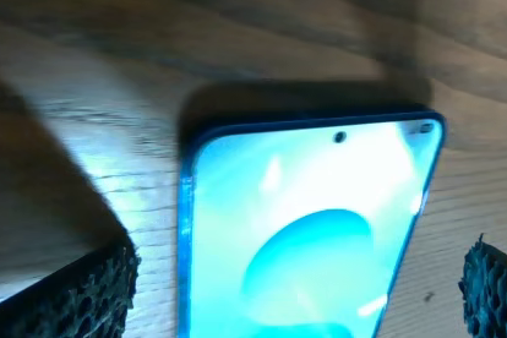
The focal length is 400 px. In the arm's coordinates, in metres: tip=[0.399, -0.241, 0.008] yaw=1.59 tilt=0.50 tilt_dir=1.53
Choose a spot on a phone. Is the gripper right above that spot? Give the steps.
Phone: pixel (304, 190)
Where the gripper would land: (274, 230)
Error right in the image ≈ 0.008 m
Error up in the image ≈ 0.011 m
Image right, in the arm's axes = (cos(yaw), sin(yaw)) = (cos(1.59), sin(1.59)) = (-0.019, 1.000)
Image up, in the arm's axes = (-sin(yaw), cos(yaw)) = (-1.000, -0.019)
Move = error right × image right + error up × image up = 0.008 × (-0.019, 1.000) + 0.011 × (-1.000, -0.019) = (-0.011, 0.008) m
Target = tip + move = (0.399, -0.241) + (-0.011, 0.008) = (0.388, -0.233) m
Length of the move = √((-0.011)² + 0.008²) = 0.014 m
Lined up (within 0.02 m)? 0.014 < 0.02, so yes
